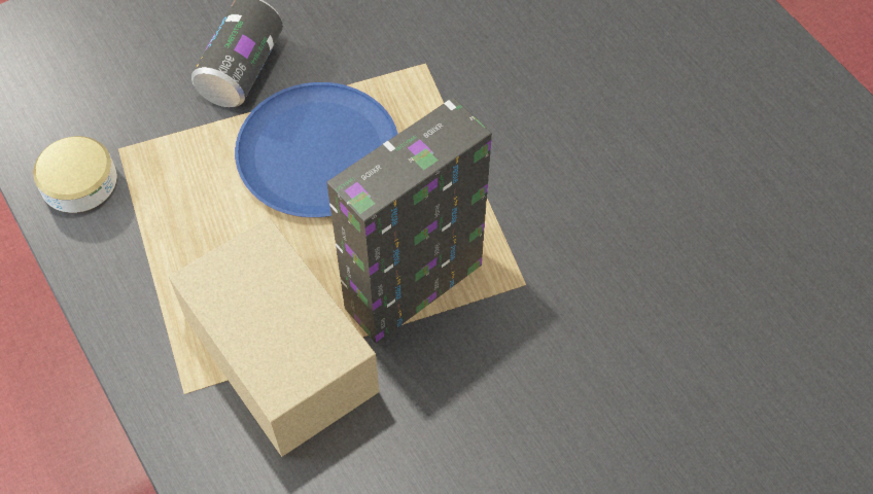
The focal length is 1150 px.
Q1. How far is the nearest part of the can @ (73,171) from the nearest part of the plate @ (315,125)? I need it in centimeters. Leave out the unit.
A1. 13.4

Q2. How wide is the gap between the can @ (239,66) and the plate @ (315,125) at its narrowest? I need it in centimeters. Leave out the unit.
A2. 1.4

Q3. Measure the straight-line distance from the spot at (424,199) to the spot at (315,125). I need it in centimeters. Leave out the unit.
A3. 33.9

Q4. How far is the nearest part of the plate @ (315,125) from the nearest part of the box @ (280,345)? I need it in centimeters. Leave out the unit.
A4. 5.2

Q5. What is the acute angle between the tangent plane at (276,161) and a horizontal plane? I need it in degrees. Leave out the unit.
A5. 0

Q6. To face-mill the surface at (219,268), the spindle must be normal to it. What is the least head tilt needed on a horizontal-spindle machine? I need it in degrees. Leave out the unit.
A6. 90

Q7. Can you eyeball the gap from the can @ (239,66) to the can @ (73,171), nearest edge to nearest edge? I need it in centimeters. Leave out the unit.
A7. 12.5

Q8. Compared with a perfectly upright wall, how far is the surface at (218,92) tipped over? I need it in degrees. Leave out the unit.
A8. 0

